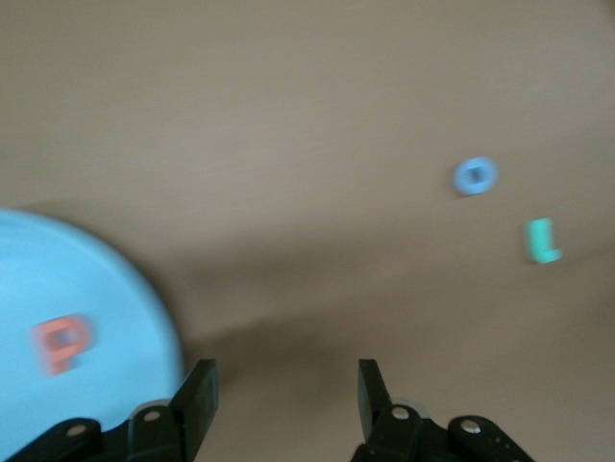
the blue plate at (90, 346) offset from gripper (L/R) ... 12.1 cm left
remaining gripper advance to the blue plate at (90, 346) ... 5.5 cm
